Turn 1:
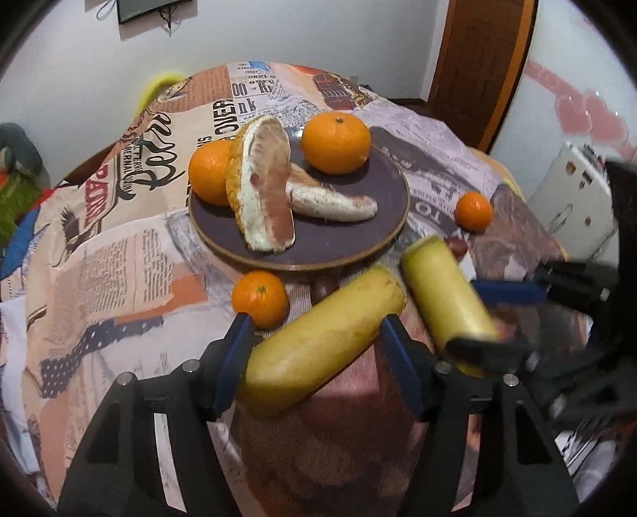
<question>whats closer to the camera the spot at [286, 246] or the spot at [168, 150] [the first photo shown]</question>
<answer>the spot at [286, 246]</answer>
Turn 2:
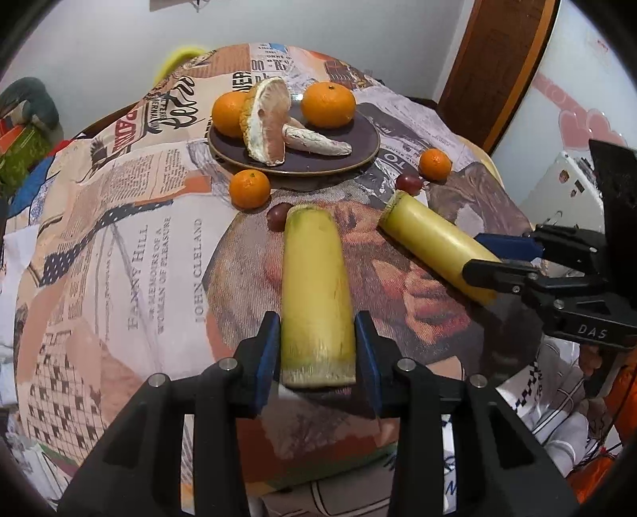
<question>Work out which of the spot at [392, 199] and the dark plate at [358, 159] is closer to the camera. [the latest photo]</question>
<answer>the spot at [392, 199]</answer>
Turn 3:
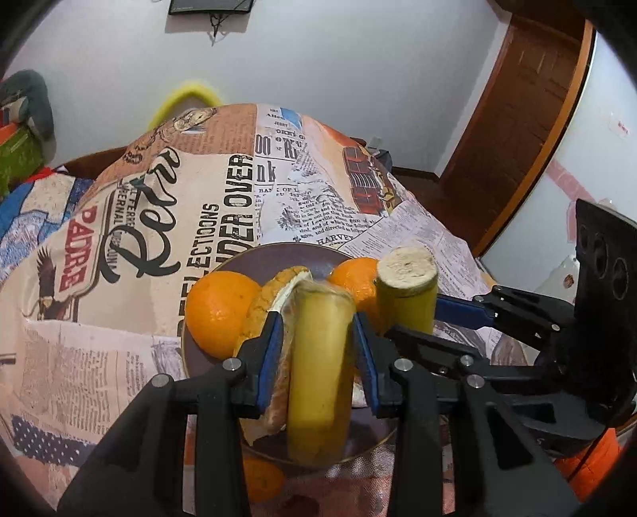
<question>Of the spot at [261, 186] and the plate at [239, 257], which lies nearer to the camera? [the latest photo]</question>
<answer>the plate at [239, 257]</answer>
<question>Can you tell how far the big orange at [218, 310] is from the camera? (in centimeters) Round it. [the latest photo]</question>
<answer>14 cm</answer>
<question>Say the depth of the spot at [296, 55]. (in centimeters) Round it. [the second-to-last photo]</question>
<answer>50 cm</answer>
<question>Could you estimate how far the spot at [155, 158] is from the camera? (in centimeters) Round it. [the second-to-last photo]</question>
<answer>20 cm</answer>
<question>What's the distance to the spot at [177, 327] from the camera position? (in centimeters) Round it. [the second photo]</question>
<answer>12 cm</answer>
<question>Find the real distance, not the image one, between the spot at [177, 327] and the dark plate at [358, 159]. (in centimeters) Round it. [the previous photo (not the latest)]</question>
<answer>21 cm</answer>
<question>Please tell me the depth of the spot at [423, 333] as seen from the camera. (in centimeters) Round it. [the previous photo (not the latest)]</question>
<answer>14 cm</answer>
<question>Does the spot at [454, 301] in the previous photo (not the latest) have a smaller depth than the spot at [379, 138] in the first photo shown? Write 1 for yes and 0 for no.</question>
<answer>1</answer>
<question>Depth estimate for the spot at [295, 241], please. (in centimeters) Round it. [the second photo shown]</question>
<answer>14 cm</answer>
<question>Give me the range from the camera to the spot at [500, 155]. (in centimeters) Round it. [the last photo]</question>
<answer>145 cm</answer>
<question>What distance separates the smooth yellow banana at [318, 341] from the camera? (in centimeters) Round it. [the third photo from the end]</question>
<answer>11 cm</answer>
